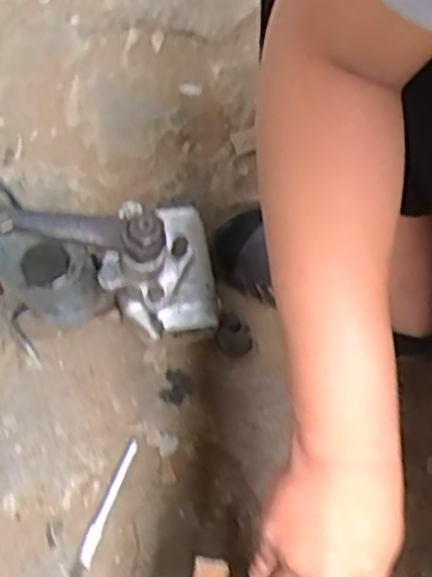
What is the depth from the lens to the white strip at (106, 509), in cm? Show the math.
Opposite edges: (133, 438), (81, 567)
Real span across the line of sight ≈ 15.5 cm
Span in the image = sqrt((133 - 81)^2 + (567 - 438)^2) = 139 px
Focal length ≈ 690 px
Depth = focal length * real span / span in the image = 690 * 15.5 / 139 = 76.9 cm
